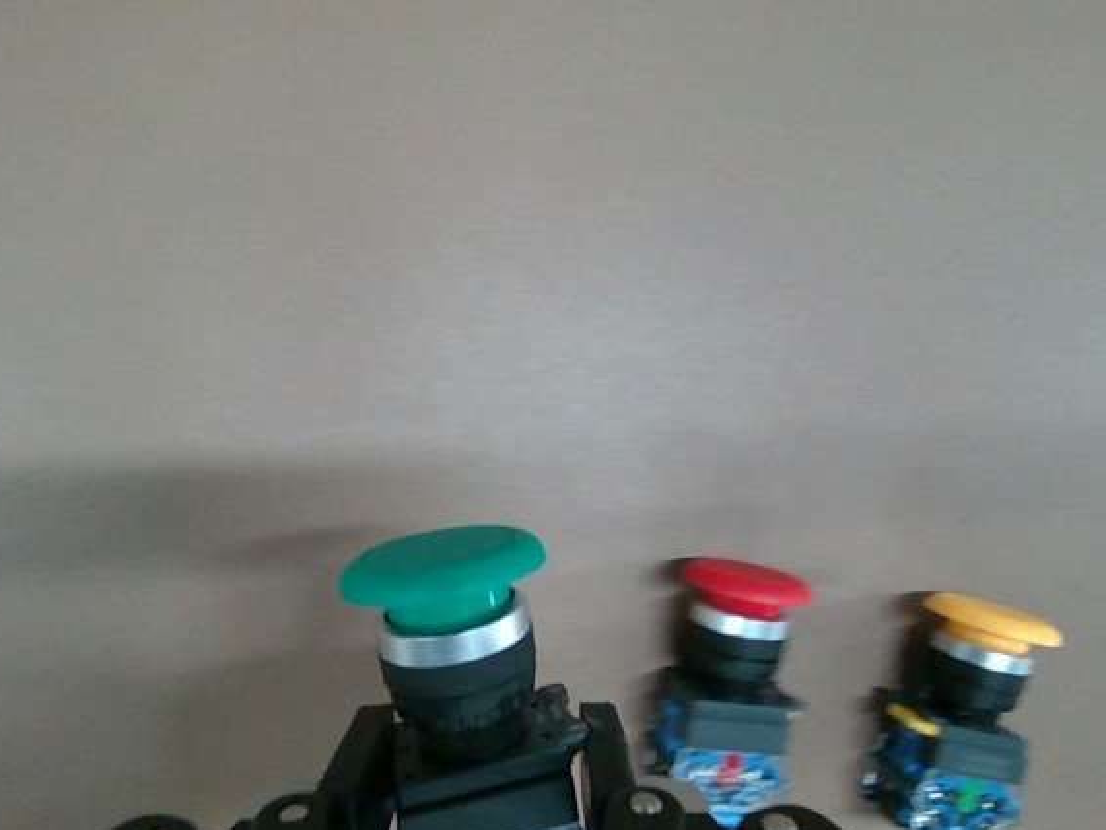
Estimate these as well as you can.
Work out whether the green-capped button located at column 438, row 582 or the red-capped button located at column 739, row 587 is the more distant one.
It would be the red-capped button.
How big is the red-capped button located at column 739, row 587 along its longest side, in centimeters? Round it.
It's 4 centimeters long.
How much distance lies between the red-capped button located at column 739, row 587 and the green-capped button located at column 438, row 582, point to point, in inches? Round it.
5 inches or so.
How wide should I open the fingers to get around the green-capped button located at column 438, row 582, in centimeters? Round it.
3 centimeters
